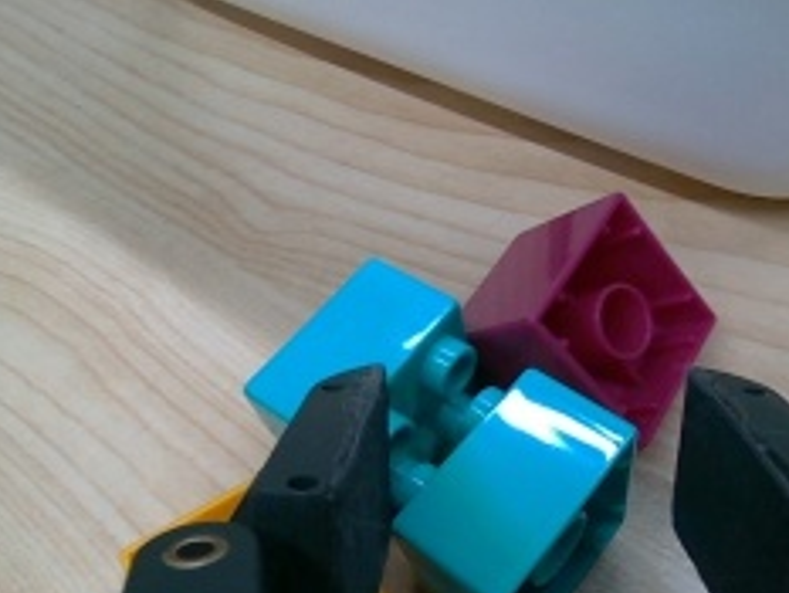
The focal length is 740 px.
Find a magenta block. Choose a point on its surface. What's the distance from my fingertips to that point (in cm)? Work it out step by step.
Where the fingertips would meet: at (533, 445), depth ≈ 11.2 cm
Magenta block: at (590, 310), depth ≈ 12.2 cm
Ahead = object depth − fingertip depth = 12.2 − 11.2 = 1.0 cm
Right of the fingertips ≈ 1.0 cm
Down from the fingertips ≈ -2.2 cm
Straight-line distance = √(ahead² + right² + down²) = √(1.0² + 1.0² + (-2.2)²) = 2.6 cm
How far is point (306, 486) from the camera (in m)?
0.072
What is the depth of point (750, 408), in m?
0.086
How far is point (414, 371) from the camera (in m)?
0.113
